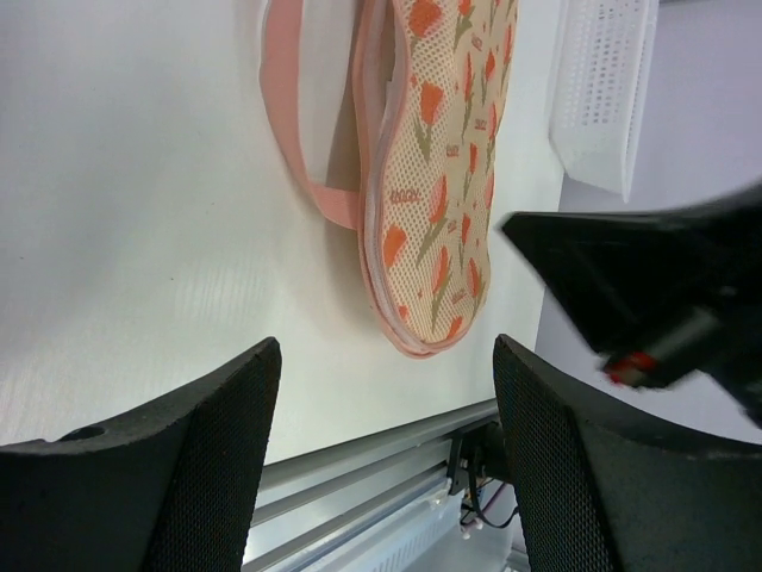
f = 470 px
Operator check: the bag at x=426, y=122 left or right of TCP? Right.
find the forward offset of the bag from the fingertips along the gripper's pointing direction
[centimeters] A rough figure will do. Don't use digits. Fifteen centimetres.
